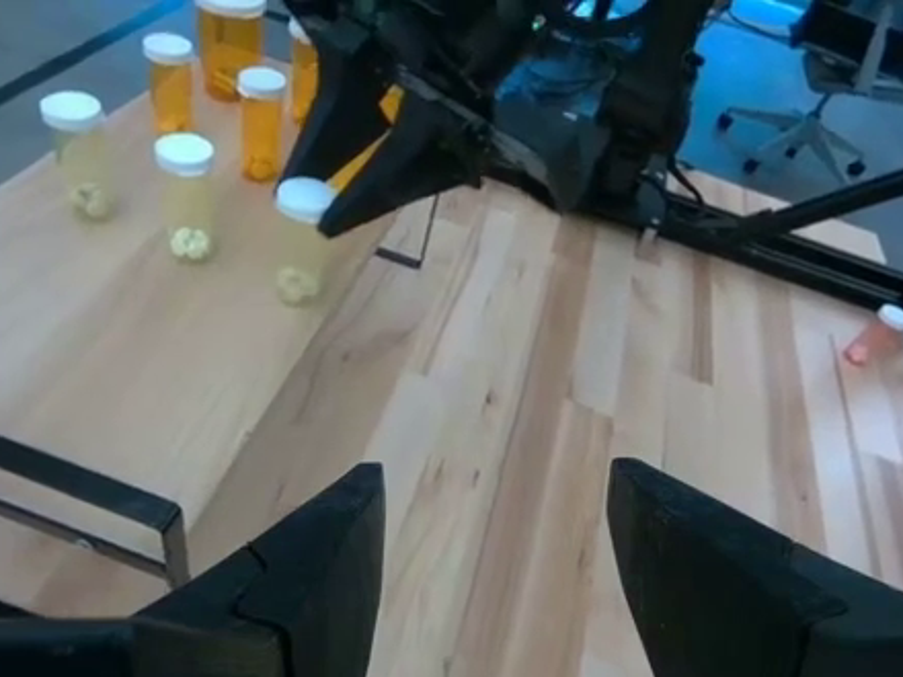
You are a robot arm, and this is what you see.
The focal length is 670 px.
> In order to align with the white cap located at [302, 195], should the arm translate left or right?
left
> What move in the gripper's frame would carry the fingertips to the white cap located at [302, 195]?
left 7.2 centimetres, up 2.9 centimetres, forward 22.1 centimetres
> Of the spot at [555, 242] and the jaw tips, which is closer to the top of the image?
the spot at [555, 242]
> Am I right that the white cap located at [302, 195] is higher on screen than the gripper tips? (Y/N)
Y
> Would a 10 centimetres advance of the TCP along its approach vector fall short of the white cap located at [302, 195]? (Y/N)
Y
